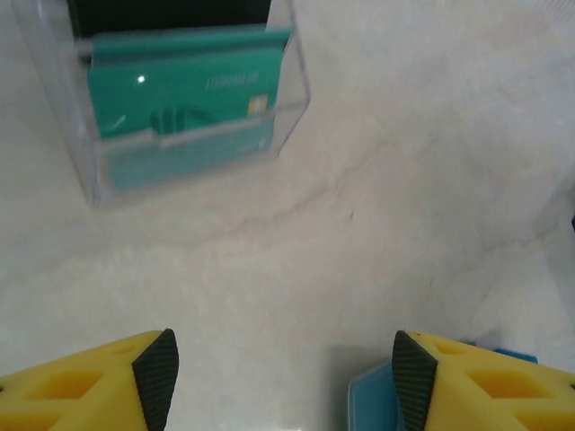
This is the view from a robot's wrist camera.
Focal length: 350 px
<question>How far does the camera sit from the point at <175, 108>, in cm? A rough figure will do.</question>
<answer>roughly 15 cm</answer>
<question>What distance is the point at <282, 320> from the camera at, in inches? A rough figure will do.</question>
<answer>roughly 8 in</answer>
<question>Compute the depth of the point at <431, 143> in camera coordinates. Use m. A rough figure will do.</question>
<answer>roughly 0.29 m</answer>
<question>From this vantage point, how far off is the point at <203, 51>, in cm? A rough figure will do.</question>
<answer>roughly 14 cm</answer>
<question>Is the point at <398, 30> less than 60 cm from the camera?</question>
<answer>yes</answer>
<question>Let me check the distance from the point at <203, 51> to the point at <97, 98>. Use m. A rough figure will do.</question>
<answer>roughly 0.05 m</answer>
